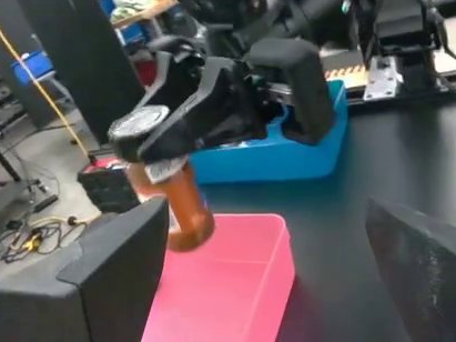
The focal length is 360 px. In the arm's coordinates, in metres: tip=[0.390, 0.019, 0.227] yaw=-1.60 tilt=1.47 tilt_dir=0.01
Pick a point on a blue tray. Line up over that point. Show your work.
Blue tray: at (273, 159)
Going straight down, the gripper lands: below the picture
Gap right in the picture ≈ -0.017 m
Gap up in the picture ≈ 0.355 m
Picture right, in the arm's axes = (cos(yaw), sin(yaw)) = (cos(-1.60), sin(-1.60)) = (-0.029, -1.000)
Picture up, in the arm's axes = (-sin(yaw), cos(yaw)) = (1.000, -0.029)
Move = gap right * picture right + gap up * picture up = -0.017 * (-0.029, -1.000) + 0.355 * (1.000, -0.029) = (0.355, 0.007) m
New position = tip + move = (0.390, 0.019) + (0.355, 0.007) = (0.745, 0.026) m
Distance to move = sqrt(0.355^2 + 0.007^2) = 0.355 m
Lined up before the move (within 0.02 m)? 0.355 >= 0.02, so no
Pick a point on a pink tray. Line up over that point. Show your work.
Pink tray: at (226, 281)
Going straight down, the gripper lands: below the picture
Gap right in the picture ≈ -0.099 m
Gap up in the picture ≈ 0.203 m
Picture right, in the arm's axes = (cos(yaw), sin(yaw)) = (cos(-1.60), sin(-1.60)) = (-0.029, -1.000)
Picture up, in the arm's axes = (-sin(yaw), cos(yaw)) = (1.000, -0.029)
Move = gap right * picture right + gap up * picture up = -0.099 * (-0.029, -1.000) + 0.203 * (1.000, -0.029) = (0.206, 0.093) m
New position = tip + move = (0.390, 0.019) + (0.206, 0.093) = (0.596, 0.112) m
Distance to move = sqrt(0.206^2 + 0.093^2) = 0.226 m
Lined up before the move (within 0.02 m)? 0.226 >= 0.02, so no
